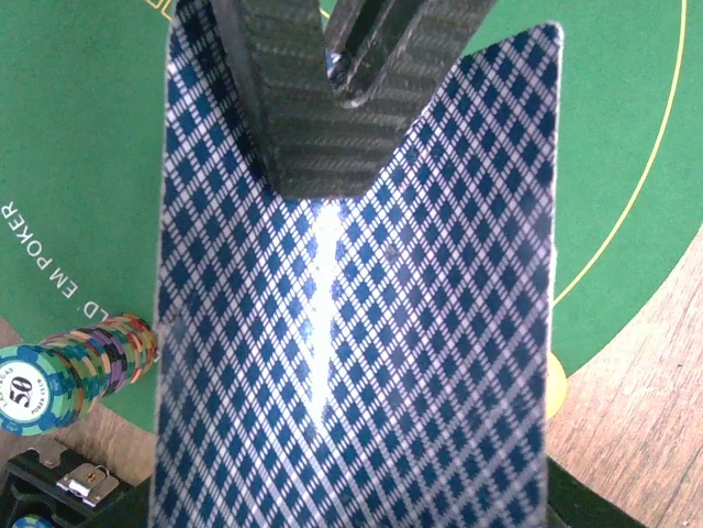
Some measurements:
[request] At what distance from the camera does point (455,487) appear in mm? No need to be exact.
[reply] 54
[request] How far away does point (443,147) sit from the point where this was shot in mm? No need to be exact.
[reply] 63
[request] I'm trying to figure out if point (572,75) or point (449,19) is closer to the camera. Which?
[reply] point (449,19)
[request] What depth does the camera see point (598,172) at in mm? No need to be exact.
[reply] 222
